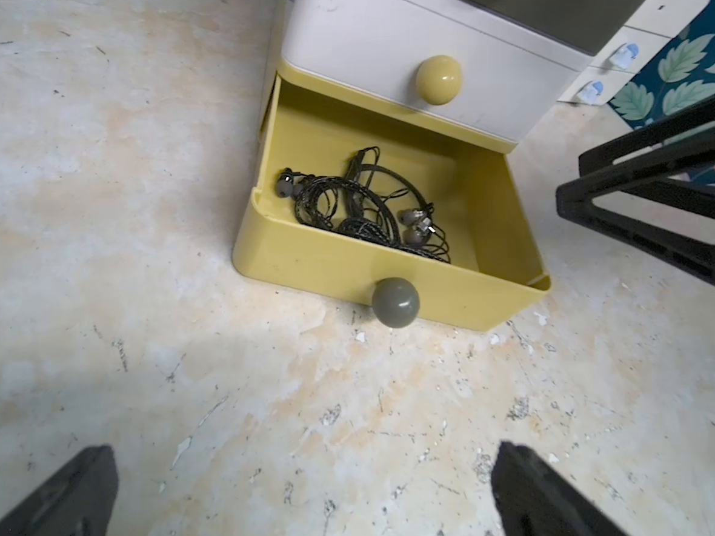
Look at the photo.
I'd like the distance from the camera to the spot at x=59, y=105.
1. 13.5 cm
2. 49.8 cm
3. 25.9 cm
3
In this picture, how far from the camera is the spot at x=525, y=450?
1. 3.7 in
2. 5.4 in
1
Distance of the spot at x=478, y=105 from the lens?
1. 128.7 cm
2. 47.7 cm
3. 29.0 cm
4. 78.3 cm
3
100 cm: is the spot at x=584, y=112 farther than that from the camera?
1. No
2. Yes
1
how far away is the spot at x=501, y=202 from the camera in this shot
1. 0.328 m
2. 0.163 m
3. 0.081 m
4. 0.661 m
1
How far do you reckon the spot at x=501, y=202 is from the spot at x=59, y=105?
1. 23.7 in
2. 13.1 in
2
